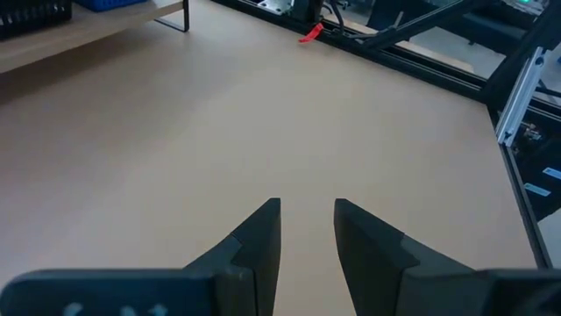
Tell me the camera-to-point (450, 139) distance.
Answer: ~38.1 centimeters
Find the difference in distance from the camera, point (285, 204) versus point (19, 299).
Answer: ~21.6 centimeters
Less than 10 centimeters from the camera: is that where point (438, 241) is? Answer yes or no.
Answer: no
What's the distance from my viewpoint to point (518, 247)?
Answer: ~27.2 centimeters
